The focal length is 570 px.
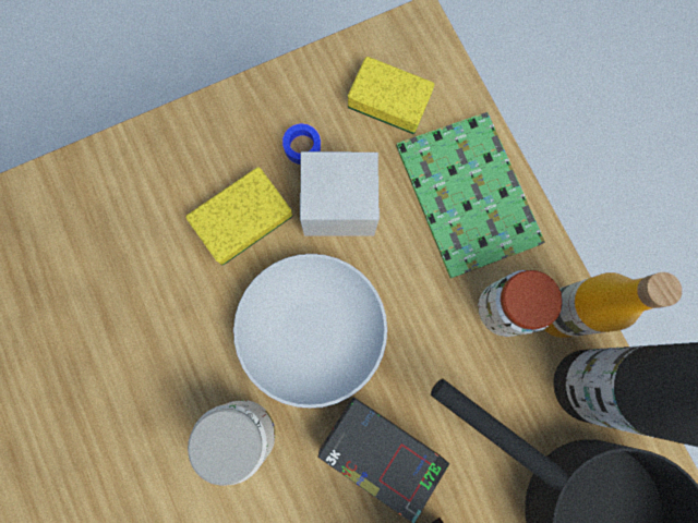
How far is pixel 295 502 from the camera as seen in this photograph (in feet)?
2.191

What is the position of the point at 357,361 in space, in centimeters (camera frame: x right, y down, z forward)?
(1.0, 11.9, 68.2)

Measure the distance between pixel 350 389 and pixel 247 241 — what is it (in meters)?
0.216

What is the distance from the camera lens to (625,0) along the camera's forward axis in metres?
1.667

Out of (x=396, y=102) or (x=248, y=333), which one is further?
(x=396, y=102)

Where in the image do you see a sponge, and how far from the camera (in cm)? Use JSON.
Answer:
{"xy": [389, 95], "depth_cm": 72.6}

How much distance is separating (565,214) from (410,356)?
1.017 m

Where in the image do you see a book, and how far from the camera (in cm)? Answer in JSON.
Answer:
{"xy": [469, 194], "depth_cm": 73.0}

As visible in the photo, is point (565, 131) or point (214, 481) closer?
point (214, 481)

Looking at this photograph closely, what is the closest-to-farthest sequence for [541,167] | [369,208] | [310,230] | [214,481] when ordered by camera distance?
[214,481]
[369,208]
[310,230]
[541,167]

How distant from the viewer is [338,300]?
70.5cm

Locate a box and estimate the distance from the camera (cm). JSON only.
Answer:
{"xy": [339, 193], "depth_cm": 65.0}

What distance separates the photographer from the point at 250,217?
69.9cm

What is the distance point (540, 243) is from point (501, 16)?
1.171 meters

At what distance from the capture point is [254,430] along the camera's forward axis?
0.573 metres

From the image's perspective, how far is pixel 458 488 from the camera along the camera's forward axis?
67.5 centimetres

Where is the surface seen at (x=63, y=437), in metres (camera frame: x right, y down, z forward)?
(-0.337, 0.208, 0.676)

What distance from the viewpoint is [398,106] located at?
0.724 metres

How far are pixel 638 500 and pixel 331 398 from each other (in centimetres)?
38.3

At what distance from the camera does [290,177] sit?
2.427ft
